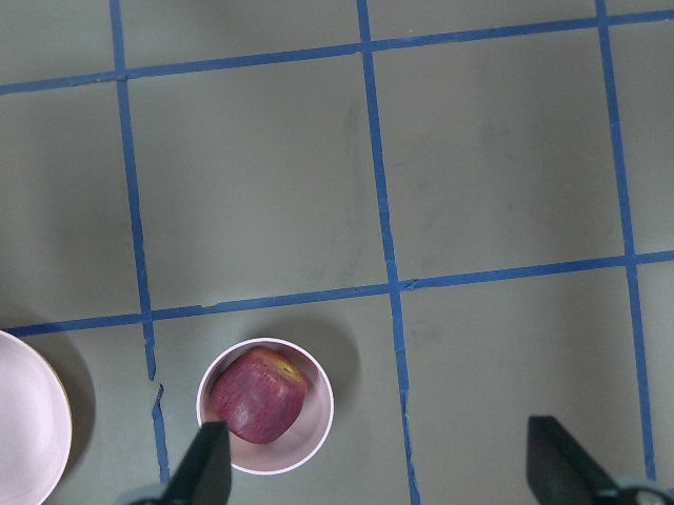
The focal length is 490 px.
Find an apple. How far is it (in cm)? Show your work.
Pixel: (258, 395)
Edge pixels: (230, 365), (289, 424)
Apparent size = √((289 − 230)² + (424 − 365)²) = 83 px
Physical size ≈ 7.3 cm
Distance = focal length × physical size ÷ apparent size = 490 × 7.3 ÷ 83 = 43.1 cm
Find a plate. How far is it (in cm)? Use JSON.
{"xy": [36, 421], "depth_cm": 47.2}
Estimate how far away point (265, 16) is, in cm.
47.7
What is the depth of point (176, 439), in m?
0.479
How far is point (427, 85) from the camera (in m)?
0.478
